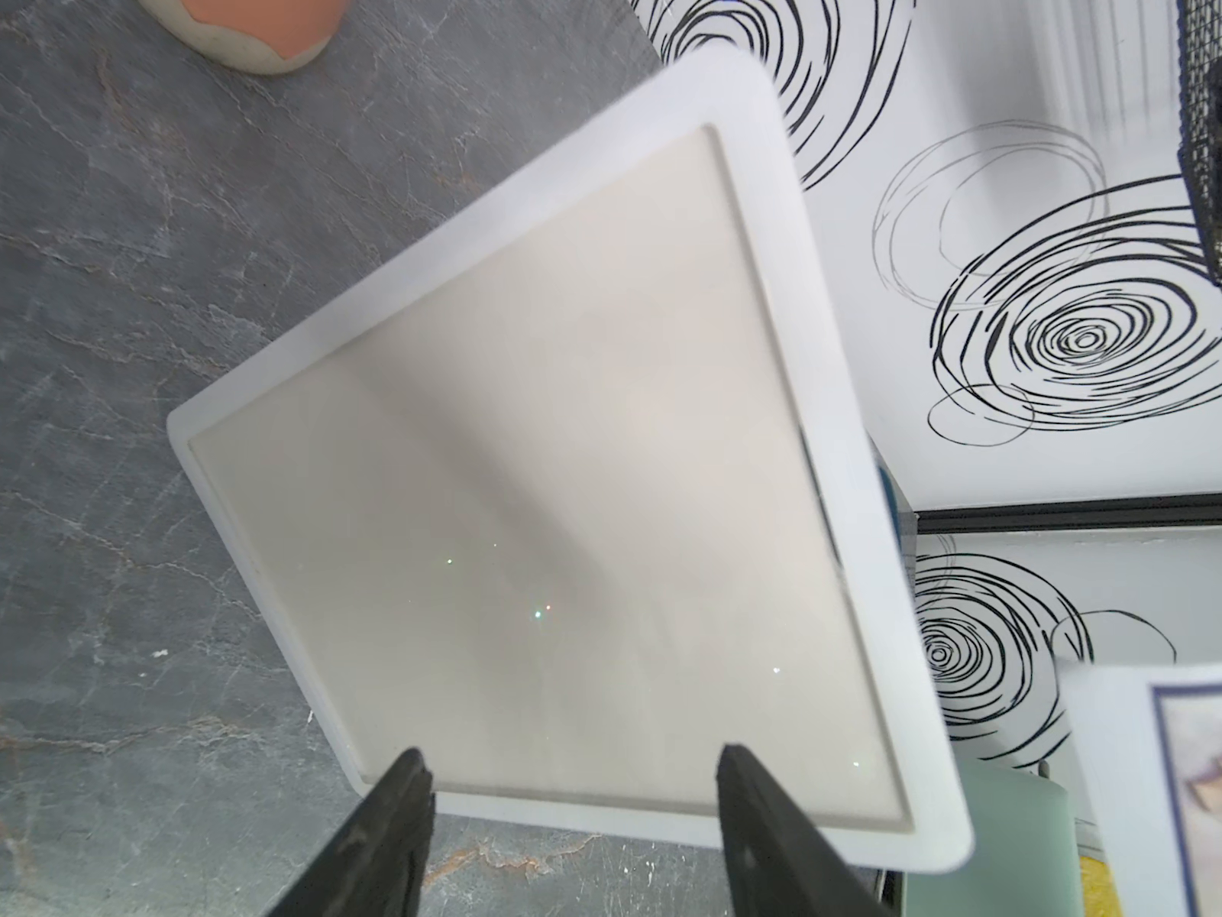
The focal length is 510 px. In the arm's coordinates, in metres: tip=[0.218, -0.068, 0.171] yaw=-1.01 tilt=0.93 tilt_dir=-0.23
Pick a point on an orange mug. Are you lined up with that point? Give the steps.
Orange mug: pixel (259, 36)
Spot straight below the gripper: (325, 645)
Gap right in the picture ≈ -0.035 m
Gap up in the picture ≈ 0.221 m
Picture right, in the arm's axes = (cos(yaw), sin(yaw)) = (cos(-1.01), sin(-1.01)) = (0.532, -0.847)
Picture up, in the arm's axes = (-sin(yaw), cos(yaw)) = (0.847, 0.532)
Move = gap right * picture right + gap up * picture up = -0.035 * (0.532, -0.847) + 0.221 * (0.847, 0.532) = (0.169, 0.147) m
Goal = tip + move = (0.218, -0.068) + (0.169, 0.147) = (0.387, 0.079) m
Length of the move = sqrt(0.169^2 + 0.147^2) = 0.224 m
Lined up (within 0.02 m)? 0.224 >= 0.02, so no
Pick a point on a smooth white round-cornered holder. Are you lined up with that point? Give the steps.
Smooth white round-cornered holder: pixel (534, 479)
Spot straight below the gripper: (325, 645)
Gap right in the picture ≈ 0.014 m
Gap up in the picture ≈ 0.050 m
Picture right, in the arm's axes = (cos(yaw), sin(yaw)) = (cos(-1.01), sin(-1.01)) = (0.532, -0.847)
Picture up, in the arm's axes = (-sin(yaw), cos(yaw)) = (0.847, 0.532)
Move = gap right * picture right + gap up * picture up = 0.014 * (0.532, -0.847) + 0.050 * (0.847, 0.532) = (0.050, 0.015) m
Goal = tip + move = (0.218, -0.068) + (0.050, 0.015) = (0.268, -0.053) m
Length of the move = sqrt(0.050^2 + 0.015^2) = 0.052 m
Lined up (within 0.02 m)? 0.052 >= 0.02, so no
